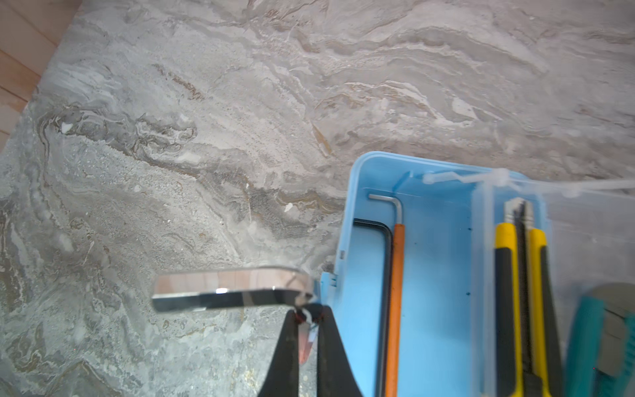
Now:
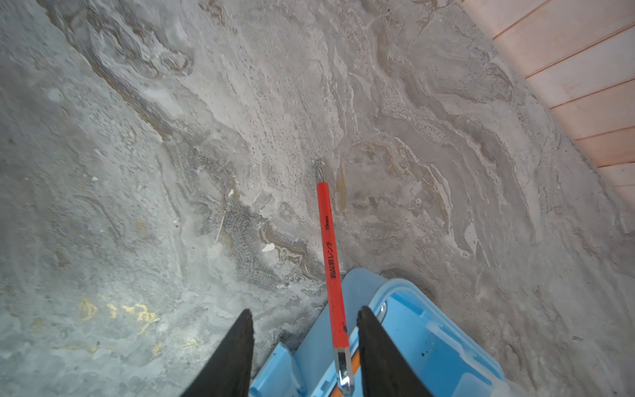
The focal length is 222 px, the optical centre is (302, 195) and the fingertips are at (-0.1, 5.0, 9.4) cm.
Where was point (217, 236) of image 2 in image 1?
[250, 217]
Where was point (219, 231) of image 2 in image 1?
[249, 213]
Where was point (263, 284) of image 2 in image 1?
[296, 234]
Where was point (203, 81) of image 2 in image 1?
[205, 134]
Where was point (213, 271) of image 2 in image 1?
[257, 242]
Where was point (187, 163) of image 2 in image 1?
[214, 183]
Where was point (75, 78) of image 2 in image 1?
[143, 174]
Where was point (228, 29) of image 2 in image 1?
[207, 99]
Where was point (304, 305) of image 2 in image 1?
[336, 235]
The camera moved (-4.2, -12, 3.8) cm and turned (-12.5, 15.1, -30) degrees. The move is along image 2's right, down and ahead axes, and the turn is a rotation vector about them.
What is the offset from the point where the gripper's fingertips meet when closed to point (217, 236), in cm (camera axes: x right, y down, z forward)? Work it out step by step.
Same point in image 1: (250, 217)
Lens distortion: small
Without the rotation = (250, 217) rotated by (12.5, -15.1, 30) degrees = (192, 121)
Parallax in y = 121 - 236 = -115 px
Pixels from centre = 121 - 195 = -74 px
Depth = (focal length * move down - pixels from centre * move ahead) / parallax = (222 * (-12) - (-74) * 3.8) / (-115) = (-2664 - (-281.2)) / (-115) = -2382.8 / (-115) = 20.7 cm
Right of the camera ≈ -7.9 cm
Down from the camera ≈ 3.6 cm
From the fingertips = (right, down, depth) - fingertips = (-7.9, 3.6, 20.7) - (-0.1, 5.0, 9.4) = (-7.8, -1.4, 11.3) cm
Between the fingers? no
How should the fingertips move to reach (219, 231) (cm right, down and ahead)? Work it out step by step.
Same point in image 1: (249, 213)
Lens distortion: small
Without the rotation = (249, 213) rotated by (12.5, -15.1, 30) degrees = (193, 116)
Parallax in y = 116 - 231 = -115 px
Pixels from centre = 116 - 195 = -79 px
Depth = (focal length * move down - pixels from centre * move ahead) / parallax = (222 * (-12) - (-79) * 3.8) / (-115) = (-2664 - (-300.2)) / (-115) = -2363.8 / (-115) = 20.6 cm
Right of the camera ≈ -7.7 cm
Down from the camera ≈ 3.1 cm
From the fingertips = (right, down, depth) - fingertips = (-7.7, 3.1, 20.6) - (-0.1, 5.0, 9.4) = (-7.6, -1.9, 11.2) cm
Between the fingers? no
